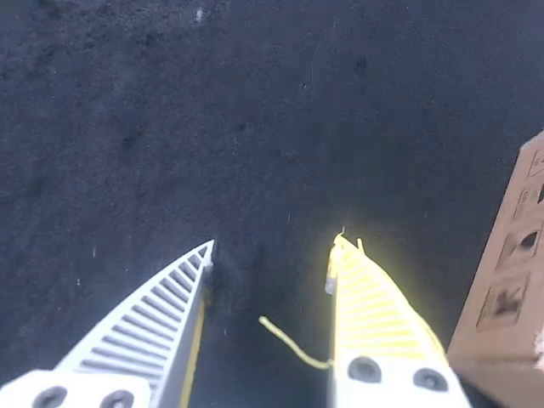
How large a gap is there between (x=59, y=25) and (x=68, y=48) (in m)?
0.018

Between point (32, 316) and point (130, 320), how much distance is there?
0.271 ft

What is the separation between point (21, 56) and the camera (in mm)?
202

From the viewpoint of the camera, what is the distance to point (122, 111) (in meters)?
0.197

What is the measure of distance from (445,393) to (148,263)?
4.94 inches

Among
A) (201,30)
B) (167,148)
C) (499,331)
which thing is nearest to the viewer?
(499,331)

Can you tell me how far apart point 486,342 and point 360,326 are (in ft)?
0.297

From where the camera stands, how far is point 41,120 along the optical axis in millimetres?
187

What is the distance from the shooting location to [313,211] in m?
0.191

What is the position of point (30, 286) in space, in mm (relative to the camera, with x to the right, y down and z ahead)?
(-92, 35, 154)

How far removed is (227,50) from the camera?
227mm

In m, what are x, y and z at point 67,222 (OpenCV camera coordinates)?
(-0.084, 0.010, 0.168)

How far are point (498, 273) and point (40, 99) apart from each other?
0.231 m

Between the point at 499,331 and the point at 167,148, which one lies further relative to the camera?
the point at 167,148

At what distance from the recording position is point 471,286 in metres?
0.187

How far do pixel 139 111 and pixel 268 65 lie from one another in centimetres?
7.9

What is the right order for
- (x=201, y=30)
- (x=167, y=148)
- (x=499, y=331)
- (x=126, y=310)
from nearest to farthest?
1. (x=126, y=310)
2. (x=499, y=331)
3. (x=167, y=148)
4. (x=201, y=30)

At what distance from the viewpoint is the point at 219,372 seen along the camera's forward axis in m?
0.153

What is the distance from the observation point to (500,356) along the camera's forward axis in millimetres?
141

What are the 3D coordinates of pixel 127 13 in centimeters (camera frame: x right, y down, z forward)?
(-7.9, -10.9, 22.9)

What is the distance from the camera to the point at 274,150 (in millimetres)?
202

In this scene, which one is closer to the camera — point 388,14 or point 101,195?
point 101,195
